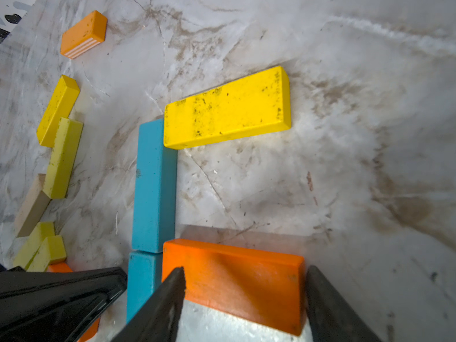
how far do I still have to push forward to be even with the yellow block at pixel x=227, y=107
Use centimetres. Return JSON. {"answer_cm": 5.5}
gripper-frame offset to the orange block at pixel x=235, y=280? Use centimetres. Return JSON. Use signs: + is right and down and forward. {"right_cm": -0.6, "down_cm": 0.5, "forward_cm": 0.3}
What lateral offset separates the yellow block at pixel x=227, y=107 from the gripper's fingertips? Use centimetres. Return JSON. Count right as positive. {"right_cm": -1.2}
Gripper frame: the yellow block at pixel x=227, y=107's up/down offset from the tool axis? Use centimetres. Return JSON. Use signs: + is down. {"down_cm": -6.5}
